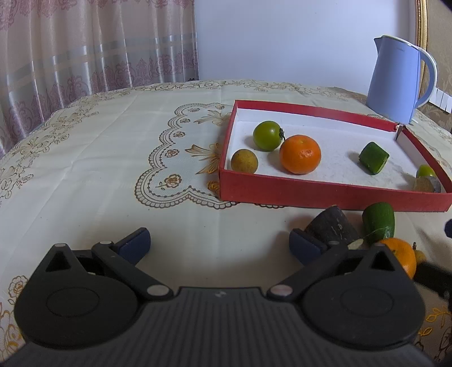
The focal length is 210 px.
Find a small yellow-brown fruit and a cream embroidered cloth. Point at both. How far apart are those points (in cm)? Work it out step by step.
Small yellow-brown fruit: pixel (244, 161), depth: about 19.8 cm
Cream embroidered cloth: pixel (113, 169), depth: about 22.8 cm
Difference in the image plane: about 15.0 cm
Depth difference = 22.8 - 19.8 = 3.0 cm
Straight-line distance = sqrt(difference in the image plane^2 + depth difference^2) = sqrt(15.0^2 + 3.0^2) = 15.3 cm
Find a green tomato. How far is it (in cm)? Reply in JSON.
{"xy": [266, 135], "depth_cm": 23.3}
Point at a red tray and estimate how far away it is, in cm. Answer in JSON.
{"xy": [333, 195], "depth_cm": 16.1}
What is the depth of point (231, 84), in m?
0.53
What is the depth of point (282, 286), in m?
0.06
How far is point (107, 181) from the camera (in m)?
0.21
